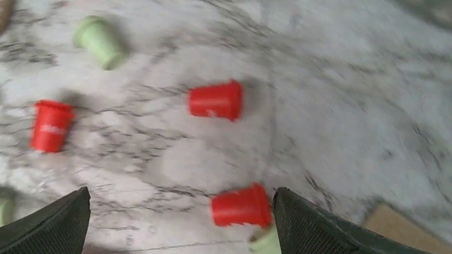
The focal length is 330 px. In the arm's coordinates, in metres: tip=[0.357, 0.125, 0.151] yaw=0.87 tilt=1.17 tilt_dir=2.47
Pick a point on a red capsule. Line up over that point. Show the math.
Red capsule: at (241, 206)
Spot straight below the gripper: (192, 226)
Gap right in the image ≈ 0.039 m
Gap up in the image ≈ 0.012 m
Image right, in the arm's axes = (cos(yaw), sin(yaw)) = (cos(0.87), sin(0.87)) = (0.645, 0.764)
Image up, in the arm's axes = (-sin(yaw), cos(yaw)) = (-0.764, 0.645)
Move = gap right × image right + gap up × image up = 0.039 × (0.645, 0.764) + 0.012 × (-0.764, 0.645) = (0.016, 0.038) m
New position = tip + move = (0.357, 0.125) + (0.016, 0.038) = (0.373, 0.163) m
Length of the move = √(0.016² + 0.038²) = 0.041 m
Lined up already (within 0.02 m)? 0.041 ≥ 0.02, so no
